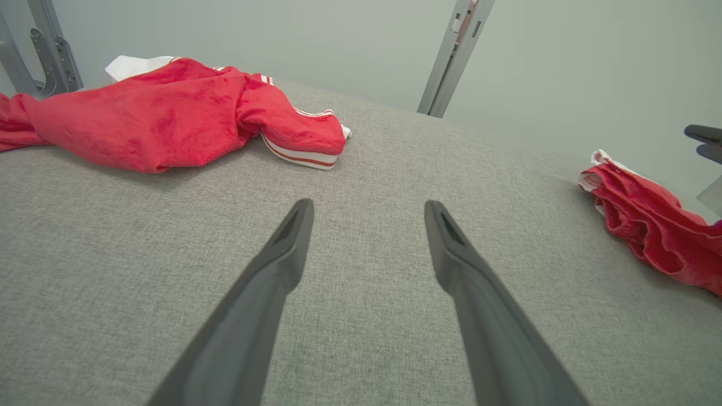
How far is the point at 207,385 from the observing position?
5.2 centimetres

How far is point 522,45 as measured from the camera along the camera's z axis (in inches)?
25.53

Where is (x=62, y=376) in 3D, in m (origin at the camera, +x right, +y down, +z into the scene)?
(-0.147, 0.089, 0.124)

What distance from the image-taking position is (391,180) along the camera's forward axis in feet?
0.907

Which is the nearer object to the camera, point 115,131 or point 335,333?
point 335,333

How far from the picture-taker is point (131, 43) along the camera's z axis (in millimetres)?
685

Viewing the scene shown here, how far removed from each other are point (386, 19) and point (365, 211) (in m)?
0.578

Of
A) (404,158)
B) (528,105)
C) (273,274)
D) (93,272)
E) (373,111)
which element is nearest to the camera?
(273,274)

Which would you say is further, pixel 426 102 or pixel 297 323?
pixel 426 102

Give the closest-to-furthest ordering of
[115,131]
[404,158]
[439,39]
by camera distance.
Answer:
[115,131] < [404,158] < [439,39]

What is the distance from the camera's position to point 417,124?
401 mm

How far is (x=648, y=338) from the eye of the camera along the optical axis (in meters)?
0.210

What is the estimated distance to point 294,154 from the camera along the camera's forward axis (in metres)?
0.251

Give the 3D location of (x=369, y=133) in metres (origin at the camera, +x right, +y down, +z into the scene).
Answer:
(0.009, -0.074, 0.339)

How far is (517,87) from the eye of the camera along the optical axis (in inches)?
27.98

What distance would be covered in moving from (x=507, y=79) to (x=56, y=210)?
83.9 cm

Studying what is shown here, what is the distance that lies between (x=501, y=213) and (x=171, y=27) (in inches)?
33.01

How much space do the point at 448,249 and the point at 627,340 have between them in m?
0.238

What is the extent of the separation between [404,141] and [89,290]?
1.017 feet

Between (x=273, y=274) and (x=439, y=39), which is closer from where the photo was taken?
(x=273, y=274)

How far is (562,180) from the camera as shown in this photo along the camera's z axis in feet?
1.194

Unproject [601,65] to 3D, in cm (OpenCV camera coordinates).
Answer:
(59.3, -32.2, 66.5)

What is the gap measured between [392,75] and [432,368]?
0.683 meters
